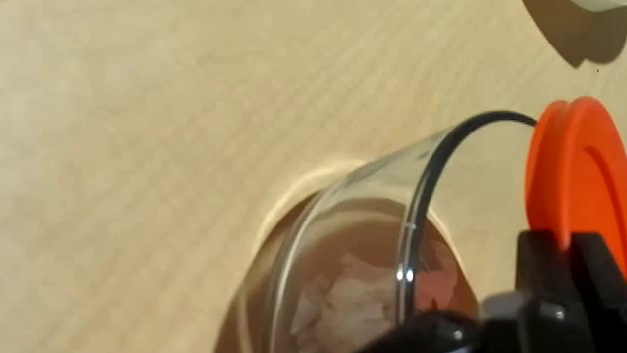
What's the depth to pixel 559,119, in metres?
0.174 m
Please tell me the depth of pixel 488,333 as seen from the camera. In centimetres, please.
12.4 cm
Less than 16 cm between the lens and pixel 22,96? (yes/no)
No
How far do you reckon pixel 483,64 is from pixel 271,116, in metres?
0.158 m
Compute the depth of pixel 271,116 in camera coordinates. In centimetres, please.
25.7 cm
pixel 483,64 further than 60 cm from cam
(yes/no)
No
